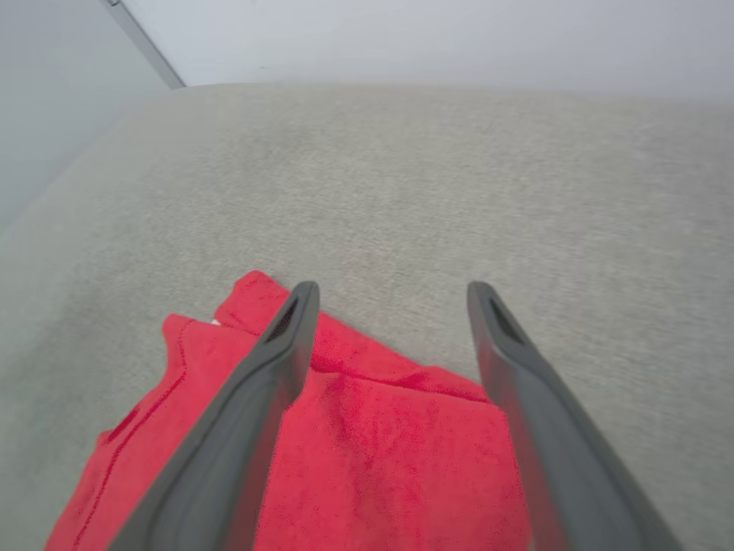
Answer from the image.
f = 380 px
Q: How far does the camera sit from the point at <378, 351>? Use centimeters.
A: 20.3 cm
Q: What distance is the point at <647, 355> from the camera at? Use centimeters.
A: 17.1 cm
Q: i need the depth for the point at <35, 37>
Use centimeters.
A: 63.3 cm
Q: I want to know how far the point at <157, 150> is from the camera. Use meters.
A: 0.453 m
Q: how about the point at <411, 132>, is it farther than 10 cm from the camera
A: Yes
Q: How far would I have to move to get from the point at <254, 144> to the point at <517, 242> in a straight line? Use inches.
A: 11.4 in
